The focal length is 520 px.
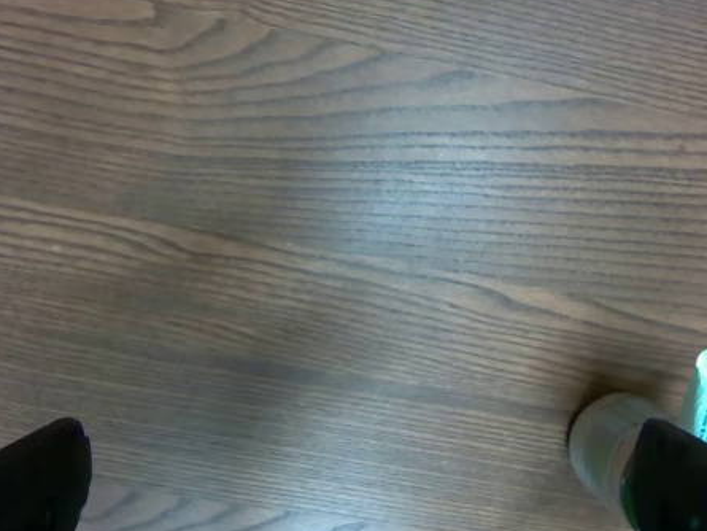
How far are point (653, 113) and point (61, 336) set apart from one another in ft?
1.244

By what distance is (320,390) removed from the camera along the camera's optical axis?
0.314 m

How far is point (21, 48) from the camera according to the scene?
0.286 m

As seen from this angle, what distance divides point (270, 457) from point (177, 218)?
0.506 ft

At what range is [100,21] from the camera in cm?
28.8

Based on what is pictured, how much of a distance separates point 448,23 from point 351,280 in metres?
0.161

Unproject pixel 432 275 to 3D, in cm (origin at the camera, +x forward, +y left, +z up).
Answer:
(31.2, -4.8, -0.6)

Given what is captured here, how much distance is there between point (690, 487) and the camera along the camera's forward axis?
0.072 m

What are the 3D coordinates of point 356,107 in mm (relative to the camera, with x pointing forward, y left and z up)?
(301, -2, 92)

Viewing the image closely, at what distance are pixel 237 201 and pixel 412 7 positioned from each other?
0.497 ft

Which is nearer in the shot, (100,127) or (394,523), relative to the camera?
(100,127)

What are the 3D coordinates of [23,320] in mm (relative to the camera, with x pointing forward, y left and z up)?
(299, 193, -32)

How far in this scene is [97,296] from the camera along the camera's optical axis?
11.82 inches

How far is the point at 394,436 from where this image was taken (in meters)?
0.319

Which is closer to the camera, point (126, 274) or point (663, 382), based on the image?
point (126, 274)

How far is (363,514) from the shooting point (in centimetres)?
32.2

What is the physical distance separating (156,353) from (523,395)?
226 mm

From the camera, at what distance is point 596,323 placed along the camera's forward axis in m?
0.321

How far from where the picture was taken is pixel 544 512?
33.0 cm

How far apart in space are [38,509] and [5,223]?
0.876 ft

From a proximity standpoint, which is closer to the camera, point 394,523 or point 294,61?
point 294,61
